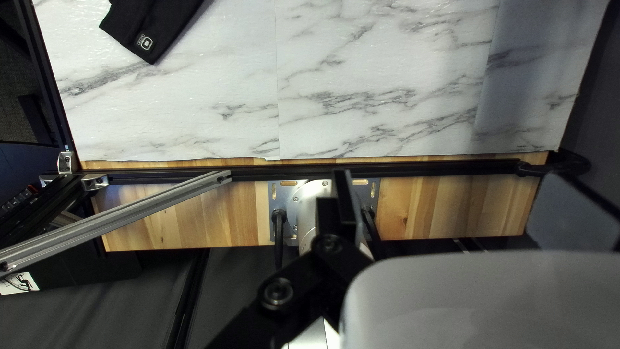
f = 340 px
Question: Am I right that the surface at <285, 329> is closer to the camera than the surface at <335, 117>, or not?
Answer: yes

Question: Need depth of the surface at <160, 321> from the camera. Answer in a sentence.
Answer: The surface at <160, 321> sits 0.827 m from the camera.

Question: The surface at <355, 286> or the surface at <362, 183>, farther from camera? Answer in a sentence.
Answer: Of the surface at <355, 286> and the surface at <362, 183>, the camera is farther from the surface at <362, 183>.

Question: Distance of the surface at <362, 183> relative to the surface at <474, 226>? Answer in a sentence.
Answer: A string stretched from the surface at <474, 226> to the surface at <362, 183> would measure 0.239 m.

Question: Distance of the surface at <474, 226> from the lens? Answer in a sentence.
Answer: In camera coordinates, the surface at <474, 226> has a depth of 0.637 m.

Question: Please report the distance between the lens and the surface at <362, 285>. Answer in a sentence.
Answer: The range from the camera to the surface at <362, 285> is 0.076 m.

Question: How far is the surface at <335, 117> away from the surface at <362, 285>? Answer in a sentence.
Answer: Going straight from the surface at <335, 117> to the surface at <362, 285> covers 0.459 m.

